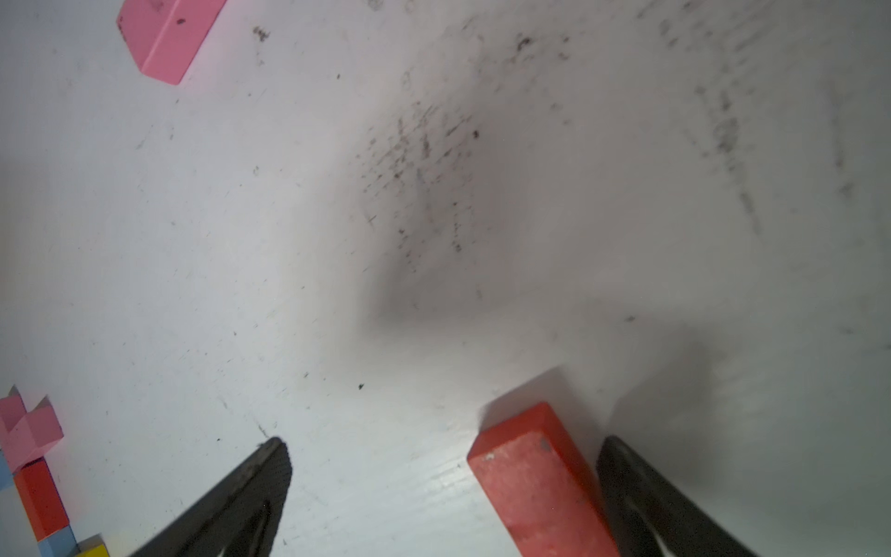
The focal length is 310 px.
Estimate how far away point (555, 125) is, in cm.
9.3
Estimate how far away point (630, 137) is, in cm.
8.6
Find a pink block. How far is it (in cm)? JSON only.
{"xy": [165, 28], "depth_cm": 13.4}
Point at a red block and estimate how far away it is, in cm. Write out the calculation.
Location: (530, 469)
Edge pixels: (502, 522), (591, 470)
Size in the image = √((591 - 502)² + (522 - 470)²) = 103 px
Actual size ≈ 3.2 cm
Depth = focal length · actual size / size in the image = 310 · 3.2 / 103 = 9.6 cm
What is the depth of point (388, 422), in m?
0.131
